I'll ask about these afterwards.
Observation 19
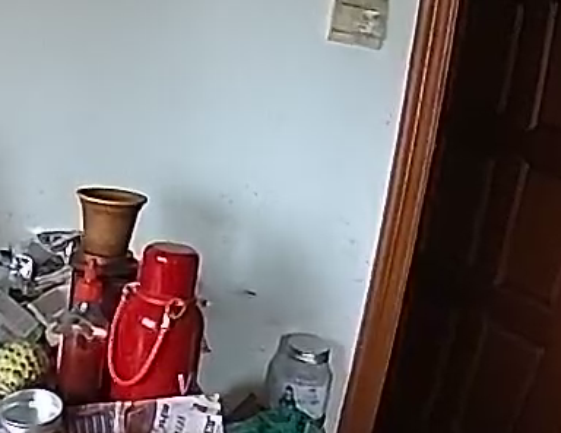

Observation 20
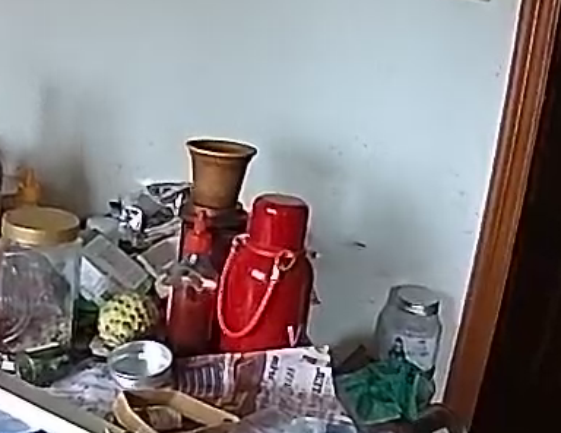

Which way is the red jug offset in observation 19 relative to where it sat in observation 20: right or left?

left

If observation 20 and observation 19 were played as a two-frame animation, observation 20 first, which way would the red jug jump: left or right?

left

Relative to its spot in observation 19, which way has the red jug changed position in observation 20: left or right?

right

